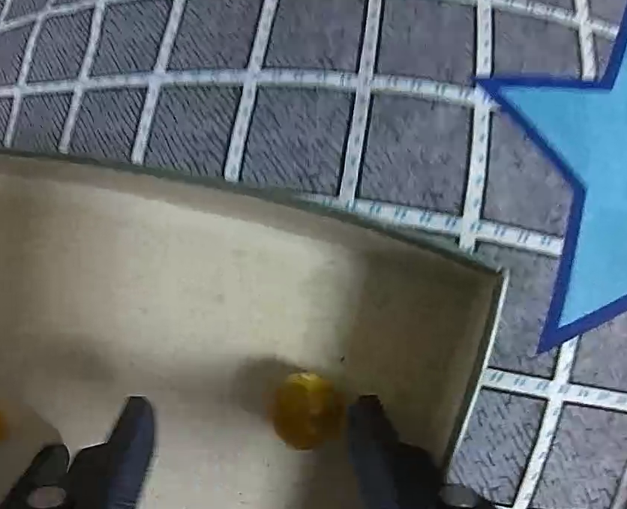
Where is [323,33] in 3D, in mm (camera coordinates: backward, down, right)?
(-150, -78, 6)

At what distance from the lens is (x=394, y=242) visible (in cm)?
11.3

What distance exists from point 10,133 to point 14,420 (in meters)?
0.131

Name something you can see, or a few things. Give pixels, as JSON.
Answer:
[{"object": "tray", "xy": [225, 208]}]

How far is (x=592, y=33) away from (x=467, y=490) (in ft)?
0.511

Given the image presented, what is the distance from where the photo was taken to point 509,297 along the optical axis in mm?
131

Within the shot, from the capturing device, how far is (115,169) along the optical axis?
12.6 centimetres

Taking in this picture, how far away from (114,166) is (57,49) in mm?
102

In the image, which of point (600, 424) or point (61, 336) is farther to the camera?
point (61, 336)

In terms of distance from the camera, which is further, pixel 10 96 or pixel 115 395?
pixel 10 96

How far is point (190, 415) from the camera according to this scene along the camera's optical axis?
0.143 m

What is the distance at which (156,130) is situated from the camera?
0.159 m

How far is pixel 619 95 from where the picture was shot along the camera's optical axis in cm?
12.9

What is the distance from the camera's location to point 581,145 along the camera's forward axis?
0.429ft

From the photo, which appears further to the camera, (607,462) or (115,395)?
(115,395)

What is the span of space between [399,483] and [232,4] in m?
0.168

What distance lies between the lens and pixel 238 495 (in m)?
0.137

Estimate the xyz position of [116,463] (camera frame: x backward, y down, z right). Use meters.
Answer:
(-0.079, 0.042, -0.038)
